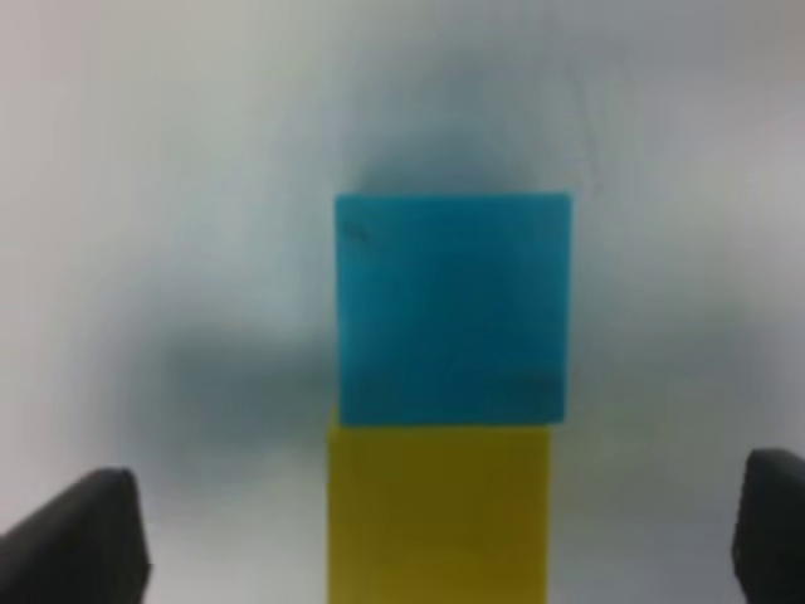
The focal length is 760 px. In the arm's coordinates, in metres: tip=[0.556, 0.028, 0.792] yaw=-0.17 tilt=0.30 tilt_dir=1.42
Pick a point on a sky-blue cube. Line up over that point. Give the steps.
Sky-blue cube: pixel (454, 283)
Going straight down, the gripper lands at: (427, 480)
Offset right in the picture ≈ 0.004 m
Offset up in the picture ≈ 0.033 m
Picture right, in the arm's axes = (cos(yaw), sin(yaw)) = (cos(-0.17), sin(-0.17)) = (0.986, -0.169)
Picture up, in the arm's axes = (-sin(yaw), cos(yaw)) = (0.169, 0.986)
Move = offset right × picture right + offset up × picture up = 0.004 × (0.986, -0.169) + 0.033 × (0.169, 0.986) = (0.010, 0.032) m
Goal = tip + move = (0.556, 0.028) + (0.010, 0.032) = (0.566, 0.060) m
Distance to move = √(0.010² + 0.032²) = 0.034 m
Already lined up (within 0.02 m)? 0.034 ≥ 0.02, so no
